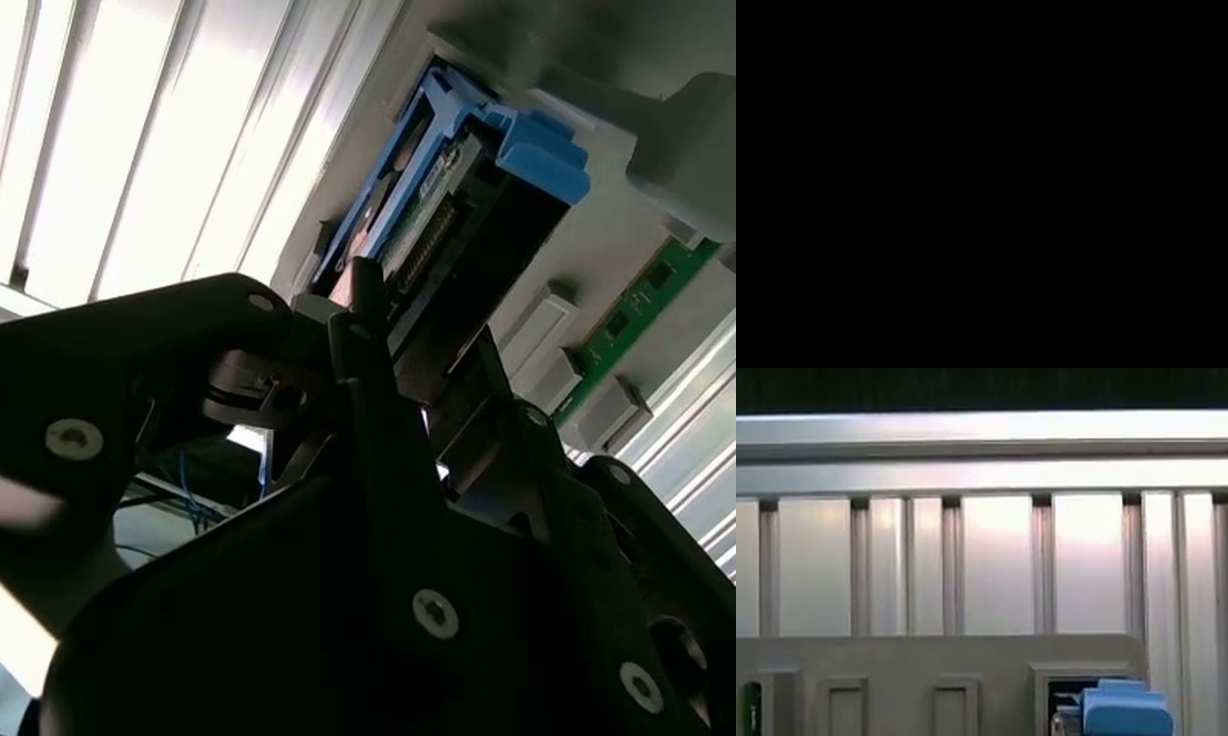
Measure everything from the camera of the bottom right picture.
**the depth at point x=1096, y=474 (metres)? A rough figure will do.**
Looks like 0.31 m.

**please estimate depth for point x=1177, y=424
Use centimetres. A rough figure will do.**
The depth is 31 cm.

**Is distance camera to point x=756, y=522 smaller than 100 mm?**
no

